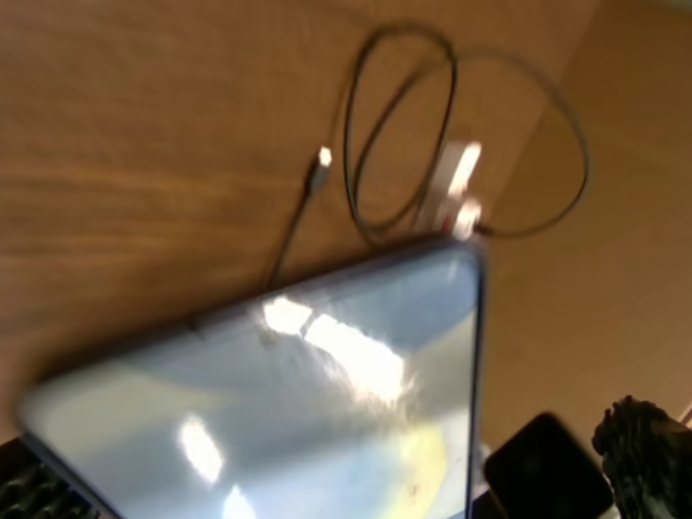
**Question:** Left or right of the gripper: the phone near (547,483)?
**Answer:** right

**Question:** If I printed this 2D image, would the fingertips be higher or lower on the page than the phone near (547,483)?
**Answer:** higher

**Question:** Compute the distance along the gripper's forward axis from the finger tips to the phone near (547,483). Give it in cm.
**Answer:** approximately 5.5cm

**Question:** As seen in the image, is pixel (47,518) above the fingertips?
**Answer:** no

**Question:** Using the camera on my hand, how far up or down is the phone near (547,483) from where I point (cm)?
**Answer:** down 8.7cm

